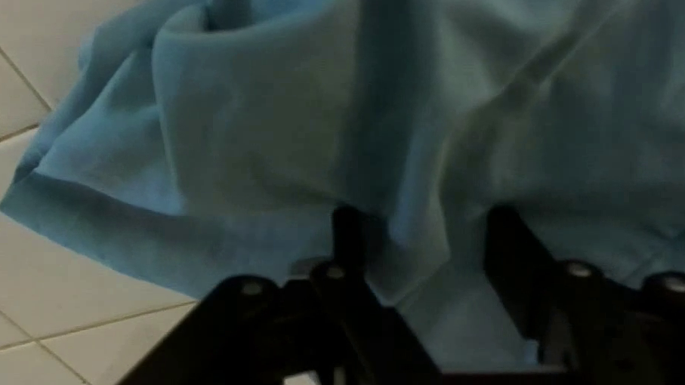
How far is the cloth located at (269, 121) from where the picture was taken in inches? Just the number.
5.4
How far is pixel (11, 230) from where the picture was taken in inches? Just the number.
9.7
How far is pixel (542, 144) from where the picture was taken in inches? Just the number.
6.2
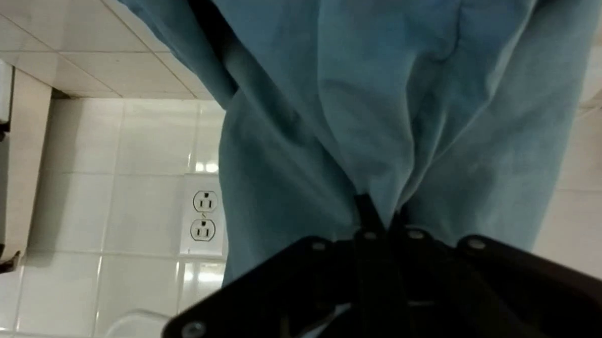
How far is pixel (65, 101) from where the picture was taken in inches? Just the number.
22.0
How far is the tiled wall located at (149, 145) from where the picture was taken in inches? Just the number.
20.9
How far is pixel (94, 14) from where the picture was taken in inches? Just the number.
13.6
